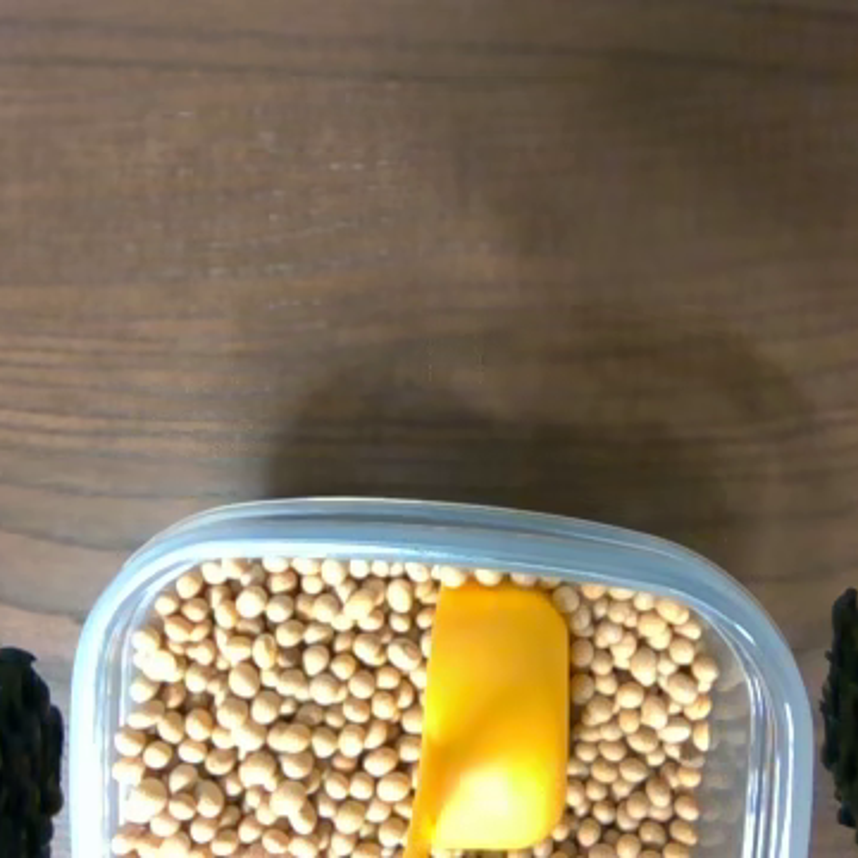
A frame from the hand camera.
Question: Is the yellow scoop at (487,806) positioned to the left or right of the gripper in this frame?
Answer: Right.

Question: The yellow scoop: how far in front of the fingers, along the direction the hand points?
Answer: About 0.042 m.

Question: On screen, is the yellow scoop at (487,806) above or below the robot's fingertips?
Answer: Below.

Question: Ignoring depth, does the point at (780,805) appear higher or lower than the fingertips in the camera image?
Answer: Lower.

